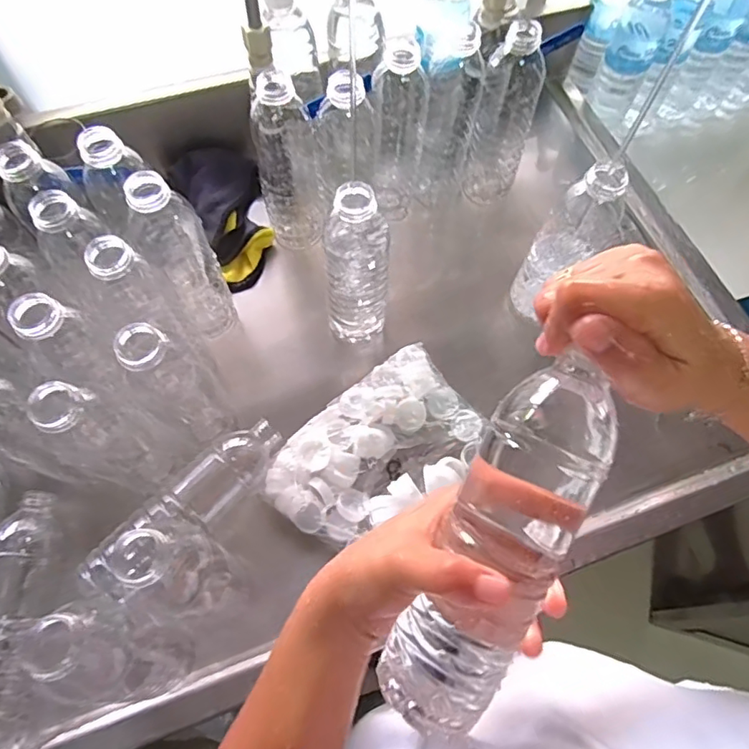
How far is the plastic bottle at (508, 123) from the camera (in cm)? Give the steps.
Edge pixels: (528, 19), (481, 204)
True size ≈ 21.6 cm
Size in the image = sqrt((528 - 481)^2 + (204 - 19)^2) = 191 px
Focal length ≈ 540 px
Distance = focal length * true size / size in the image = 540 * 21.6 / 191 = 61.1 cm
